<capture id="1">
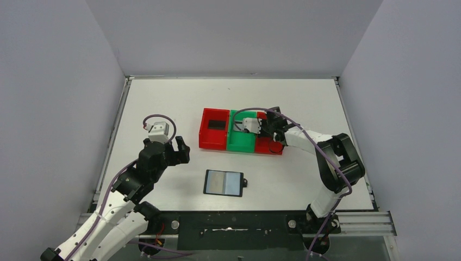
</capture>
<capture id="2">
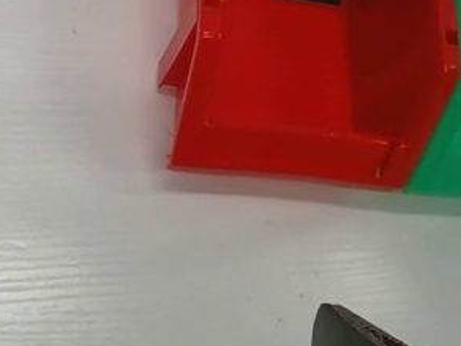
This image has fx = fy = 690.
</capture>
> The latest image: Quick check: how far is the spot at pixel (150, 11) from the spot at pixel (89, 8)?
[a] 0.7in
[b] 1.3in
b
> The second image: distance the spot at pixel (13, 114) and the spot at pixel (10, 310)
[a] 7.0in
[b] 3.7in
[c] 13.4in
b
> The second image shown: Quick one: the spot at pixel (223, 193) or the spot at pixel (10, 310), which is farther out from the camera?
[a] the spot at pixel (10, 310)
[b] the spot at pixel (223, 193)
b
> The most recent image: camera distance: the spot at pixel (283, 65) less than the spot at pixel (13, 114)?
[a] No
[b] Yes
a
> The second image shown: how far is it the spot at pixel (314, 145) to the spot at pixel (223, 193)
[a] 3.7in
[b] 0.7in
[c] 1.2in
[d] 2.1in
d
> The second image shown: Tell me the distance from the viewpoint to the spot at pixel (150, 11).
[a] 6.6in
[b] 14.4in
b
